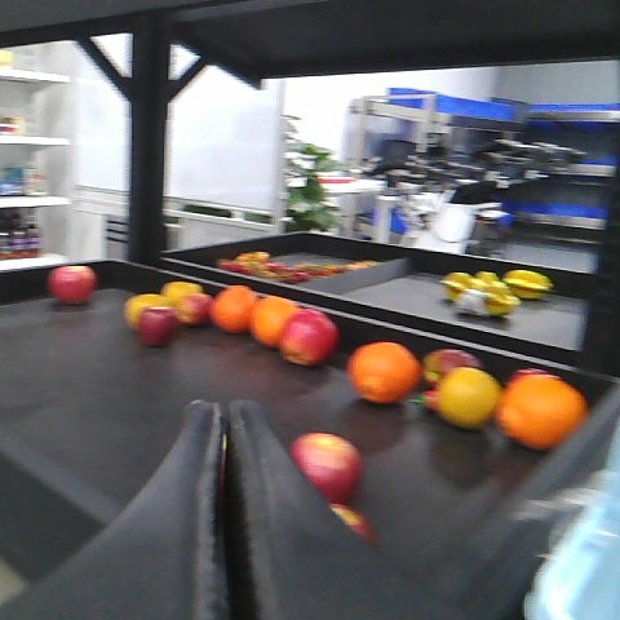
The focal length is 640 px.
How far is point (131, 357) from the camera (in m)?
1.077
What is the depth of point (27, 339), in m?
1.152
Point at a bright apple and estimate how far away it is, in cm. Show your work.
Pixel: (309, 342)
Edge pixels: (303, 364), (317, 310)
Size in the image = √((317 − 303)² + (364 − 310)²) = 56 px
Actual size ≈ 9.2 cm
Depth = focal length × actual size ÷ size in the image = 640 × 9.2 ÷ 56 = 105.1 cm
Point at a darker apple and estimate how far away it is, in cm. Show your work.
Pixel: (74, 283)
Edge pixels: (48, 284), (97, 284)
Size in the image = 97 − 48 = 49 px
Actual size ≈ 10.7 cm
Depth = focal length × actual size ÷ size in the image = 640 × 10.7 ÷ 49 = 139.8 cm
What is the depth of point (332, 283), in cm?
156.6
